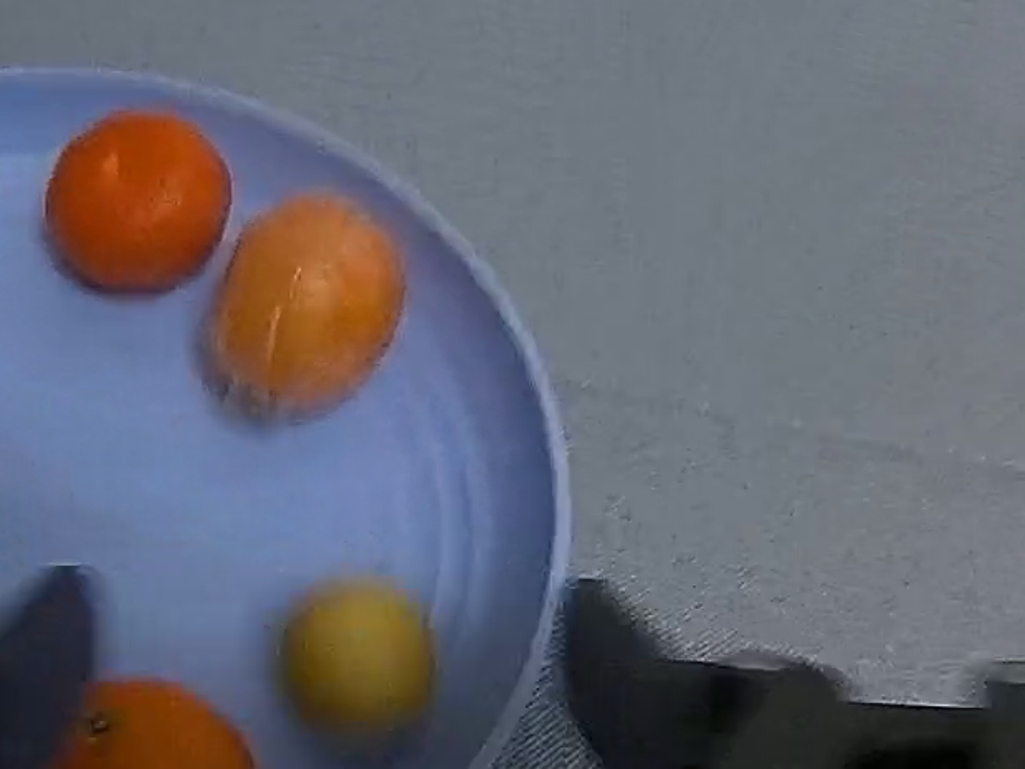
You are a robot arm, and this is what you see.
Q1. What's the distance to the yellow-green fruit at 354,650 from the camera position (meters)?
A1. ~0.188 meters

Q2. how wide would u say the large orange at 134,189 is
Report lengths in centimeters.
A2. ~3.9 centimeters

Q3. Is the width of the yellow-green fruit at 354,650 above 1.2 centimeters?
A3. yes

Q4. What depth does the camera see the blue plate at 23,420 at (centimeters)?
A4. ~23.7 centimeters

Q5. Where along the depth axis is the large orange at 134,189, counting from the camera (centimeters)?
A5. ~25.1 centimeters

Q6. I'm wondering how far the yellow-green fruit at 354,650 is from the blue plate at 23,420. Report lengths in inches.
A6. ~3.4 inches

